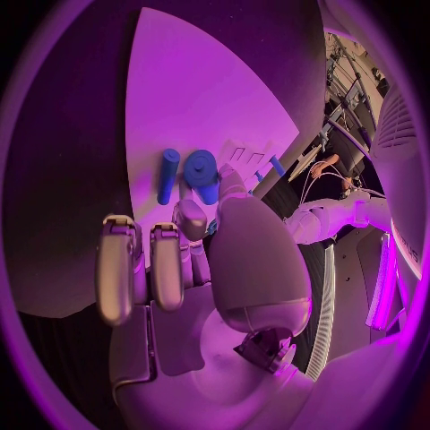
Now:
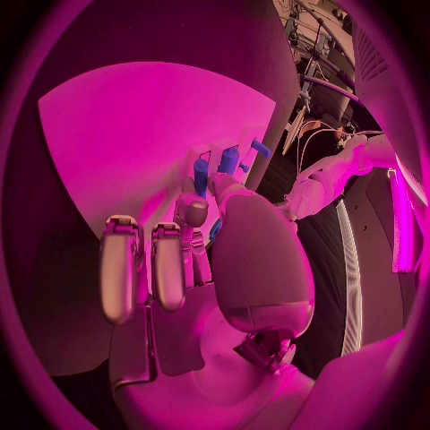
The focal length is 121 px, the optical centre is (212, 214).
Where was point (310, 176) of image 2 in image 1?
[311, 210]
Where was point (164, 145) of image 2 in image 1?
[214, 124]
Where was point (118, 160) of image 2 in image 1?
[178, 115]
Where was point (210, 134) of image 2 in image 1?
[246, 135]
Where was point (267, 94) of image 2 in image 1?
[295, 122]
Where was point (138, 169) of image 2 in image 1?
[188, 133]
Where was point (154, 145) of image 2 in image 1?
[208, 120]
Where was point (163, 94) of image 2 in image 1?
[231, 83]
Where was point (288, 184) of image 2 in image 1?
[286, 210]
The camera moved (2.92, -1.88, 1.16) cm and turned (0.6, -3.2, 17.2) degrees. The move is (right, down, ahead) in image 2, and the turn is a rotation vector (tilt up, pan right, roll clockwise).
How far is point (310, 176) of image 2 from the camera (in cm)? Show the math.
Same point in image 1: (311, 210)
Lens distortion: too large to triangulate
Depth by eye ≈ 30.6 cm
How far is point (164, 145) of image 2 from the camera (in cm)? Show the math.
Same point in image 1: (214, 124)
Lens distortion: too large to triangulate
Depth by eye ≈ 9.4 cm
